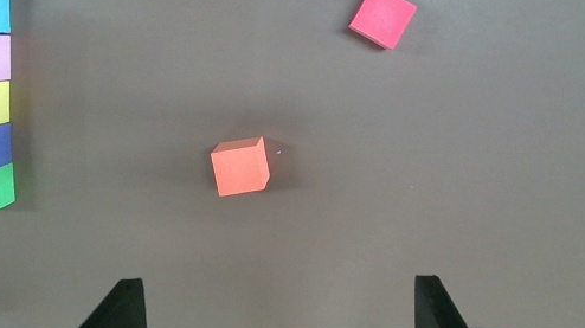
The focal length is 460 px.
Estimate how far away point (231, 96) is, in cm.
64.0
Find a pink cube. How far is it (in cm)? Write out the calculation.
Location: (383, 18)
Endpoints: (361, 5), (404, 29)
Size in the image = sqrt((404 - 361)^2 + (29 - 5)^2) = 49 px
Real size ≈ 6.1 cm
Distance from the camera = focal length * real size / size in the image = 460 * 6.1 / 49 = 57.3 cm
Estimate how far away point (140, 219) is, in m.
0.673
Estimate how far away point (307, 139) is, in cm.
64.7
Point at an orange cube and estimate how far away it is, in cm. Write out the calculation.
Location: (240, 164)
Endpoints: (214, 170), (267, 162)
Size in the image = sqrt((267 - 214)^2 + (170 - 162)^2) = 54 px
Real size ≈ 6.9 cm
Distance from the camera = focal length * real size / size in the image = 460 * 6.9 / 54 = 58.8 cm
